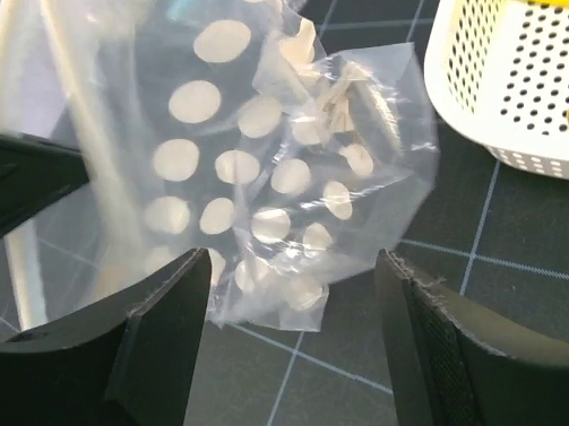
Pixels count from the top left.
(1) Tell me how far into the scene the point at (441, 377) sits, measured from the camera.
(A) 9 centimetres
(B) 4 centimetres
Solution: A
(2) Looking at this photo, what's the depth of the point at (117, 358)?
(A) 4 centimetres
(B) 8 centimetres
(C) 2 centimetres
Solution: B
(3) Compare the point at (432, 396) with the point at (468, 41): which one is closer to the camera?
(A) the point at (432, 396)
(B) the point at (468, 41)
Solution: A
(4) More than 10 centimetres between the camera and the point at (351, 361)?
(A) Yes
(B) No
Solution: A
